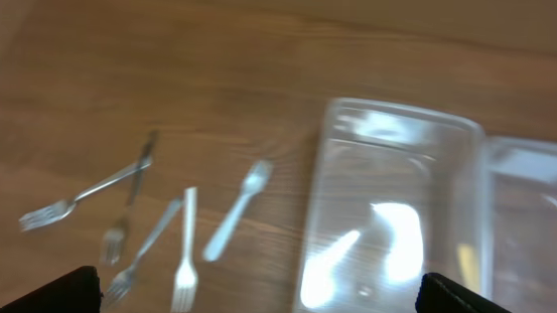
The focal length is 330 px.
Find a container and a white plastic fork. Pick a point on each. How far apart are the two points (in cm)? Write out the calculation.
Container: pixel (397, 226), depth ≈ 45.3 cm
White plastic fork: pixel (186, 279), depth ≈ 43.6 cm
Offset in the image plane ≈ 29.6 cm
Depth offset = 45.3 − 43.6 = 1.7 cm
Straight-line distance = √(offset in the image plane² + depth offset²) = √(29.6² + 1.7²) = 29.6 cm
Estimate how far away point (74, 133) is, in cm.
51.8
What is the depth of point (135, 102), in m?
0.534
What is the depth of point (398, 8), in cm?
57.0
